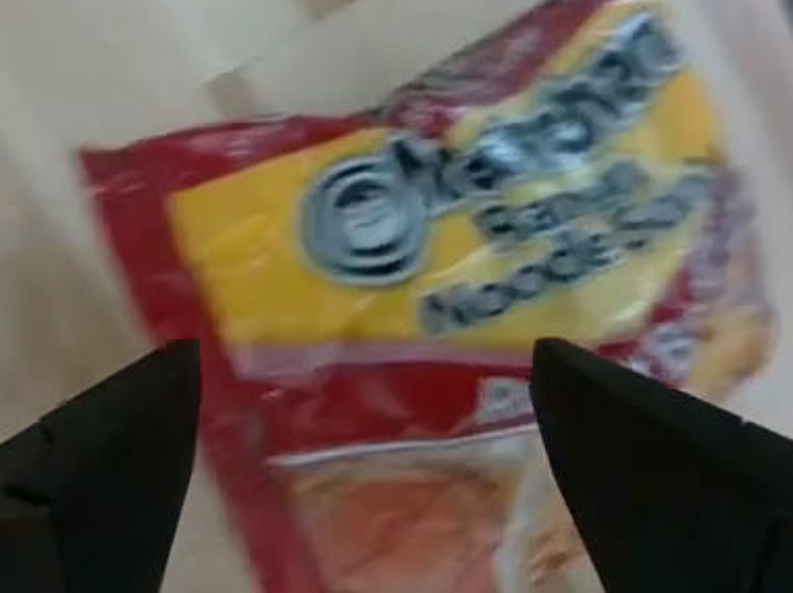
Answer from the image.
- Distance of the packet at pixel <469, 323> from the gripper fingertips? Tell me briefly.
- approx 18 mm
